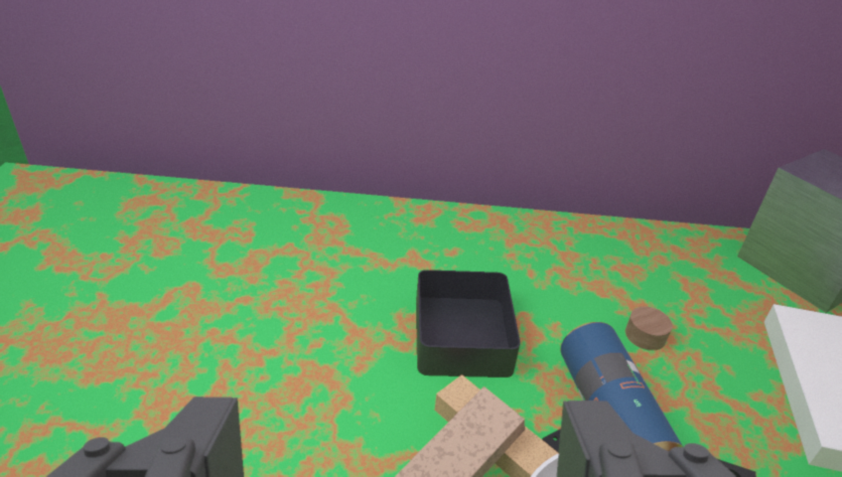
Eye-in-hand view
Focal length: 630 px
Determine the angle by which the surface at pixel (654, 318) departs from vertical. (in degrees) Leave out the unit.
90
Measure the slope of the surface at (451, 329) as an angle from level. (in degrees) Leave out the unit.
0
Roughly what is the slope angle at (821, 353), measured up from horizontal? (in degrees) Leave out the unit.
0
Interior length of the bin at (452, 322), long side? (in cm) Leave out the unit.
10.1
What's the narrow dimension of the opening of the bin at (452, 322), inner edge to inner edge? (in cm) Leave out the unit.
8.6
